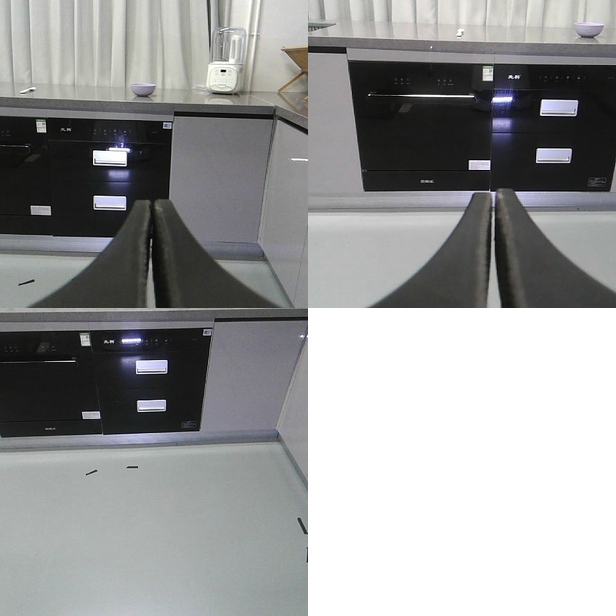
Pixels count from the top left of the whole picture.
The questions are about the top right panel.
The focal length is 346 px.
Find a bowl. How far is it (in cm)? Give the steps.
Location: (590, 28)
Opposite edges: (575, 30), (602, 30)
Span in the image = 602 - 575 = 27 px
Real span ≈ 11.5 cm
Depth = focal length × real span / span in the image = 346 × 11.5 / 27 = 147.4 cm
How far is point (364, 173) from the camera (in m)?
1.580
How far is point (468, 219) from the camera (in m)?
0.098
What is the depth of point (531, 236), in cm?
8.8
